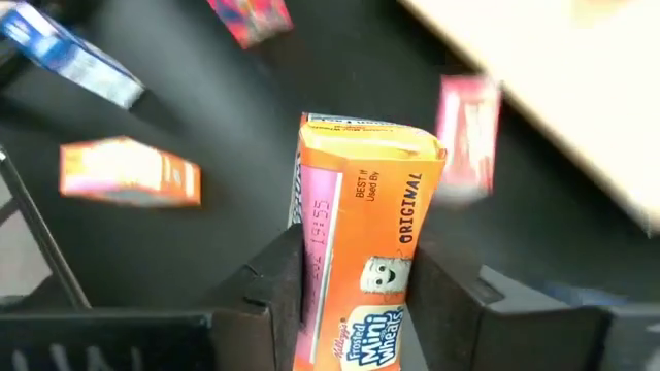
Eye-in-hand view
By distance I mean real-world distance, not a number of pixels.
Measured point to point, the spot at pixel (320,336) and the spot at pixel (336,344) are 0.005m apart.
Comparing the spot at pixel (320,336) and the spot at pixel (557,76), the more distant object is the spot at pixel (557,76).
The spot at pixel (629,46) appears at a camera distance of 0.304m.
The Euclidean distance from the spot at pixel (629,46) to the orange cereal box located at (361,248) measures 0.374m.
